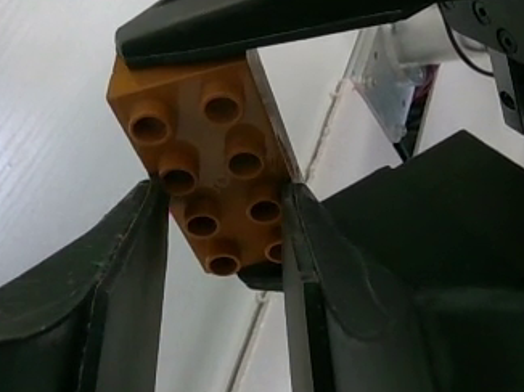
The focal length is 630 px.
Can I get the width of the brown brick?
The true width of the brown brick is 1.2 in.

